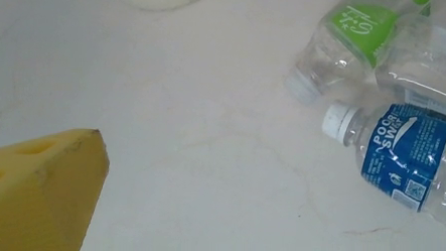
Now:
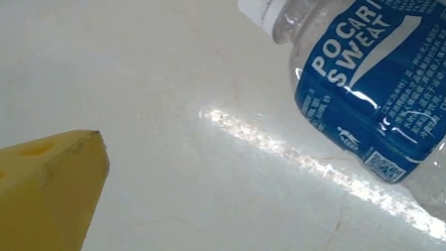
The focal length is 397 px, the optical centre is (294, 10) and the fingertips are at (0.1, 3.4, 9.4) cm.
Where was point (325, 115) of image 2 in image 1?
[381, 169]
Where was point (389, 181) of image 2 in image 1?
[418, 201]
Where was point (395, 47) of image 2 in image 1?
[409, 127]
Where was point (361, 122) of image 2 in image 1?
[400, 166]
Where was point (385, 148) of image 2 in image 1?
[414, 176]
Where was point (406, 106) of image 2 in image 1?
[419, 151]
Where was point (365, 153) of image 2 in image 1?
[405, 184]
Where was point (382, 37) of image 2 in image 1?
[402, 124]
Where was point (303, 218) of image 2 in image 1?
out of view
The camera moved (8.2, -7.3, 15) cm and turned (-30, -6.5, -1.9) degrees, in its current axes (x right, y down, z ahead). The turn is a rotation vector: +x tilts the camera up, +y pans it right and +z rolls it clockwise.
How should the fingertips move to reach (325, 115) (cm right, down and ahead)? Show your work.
Match in image 1: (381, 169)
Lens distortion: small
Without the rotation = (381, 169) rotated by (30, 6.5, 1.9) degrees = (421, -42)
Parallax in y = -42 − 115 = -157 px
Pixels from centre = -42 − 10 = -52 px
Depth = (focal length × move down − pixels from centre × move ahead) / parallax = (397 × (-7.3) − (-52) × 15) / (-157) = (-2898.1 − (-780)) / (-157) = -2118.1 / (-157) = 13.5 cm
Right of the camera = (x − centre x) × depth / focal length = (325 − 294) × 13.5 / 397 = 1.1 cm
Down from the camera = (y − centre y) × depth / focal length = (115 − 10) × 13.5 / 397 = 3.6 cm
Offset = (right, down, depth) − fingertips = (1.1, 3.6, 13.5) − (0.1, 3.4, 9.4) = (1.0, 0.2, 4.1) cm
Would the fingertips close on that exact spot? no
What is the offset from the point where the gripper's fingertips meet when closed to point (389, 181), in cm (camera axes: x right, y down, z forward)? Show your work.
Match in image 1: (418, 201)
Lens distortion: small
Without the rotation = (418, 201) rotated by (30, 6.5, 1.9) degrees = (452, -13)
Parallax in y = -13 − 181 = -194 px
Pixels from centre = -13 − 10 = -23 px
Depth = (focal length × move down − pixels from centre × move ahead) / parallax = (397 × (-7.3) − (-23) × 15) / (-194) = (-2898.1 − (-345)) / (-194) = -2553.1 / (-194) = 13.2 cm
Right of the camera = (x − centre x) × depth / focal length = (389 − 294) × 13.2 / 397 = 3.2 cm
Down from the camera = (y − centre y) × depth / focal length = (181 − 10) × 13.2 / 397 = 5.7 cm
Offset = (right, down, depth) − fingertips = (3.2, 5.7, 13.2) − (0.1, 3.4, 9.4) = (3.1, 2.3, 3.8) cm
Would the fingertips close on that exact spot? no
